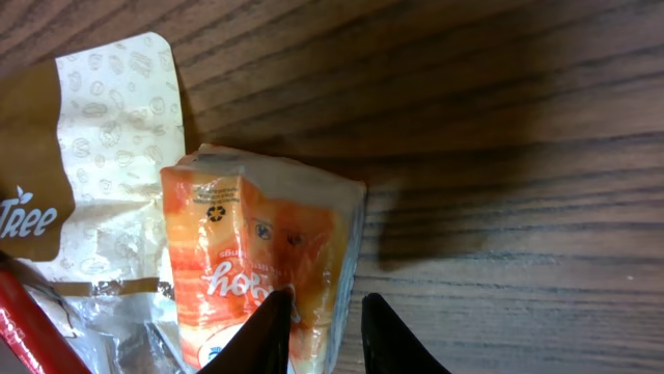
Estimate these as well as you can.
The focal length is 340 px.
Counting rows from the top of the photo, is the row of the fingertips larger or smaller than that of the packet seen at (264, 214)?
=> Larger.
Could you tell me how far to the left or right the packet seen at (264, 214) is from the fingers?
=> 1.6 cm left.
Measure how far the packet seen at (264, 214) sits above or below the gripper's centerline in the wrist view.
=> 3.1 cm up.
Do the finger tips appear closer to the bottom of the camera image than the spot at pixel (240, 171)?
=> Yes.
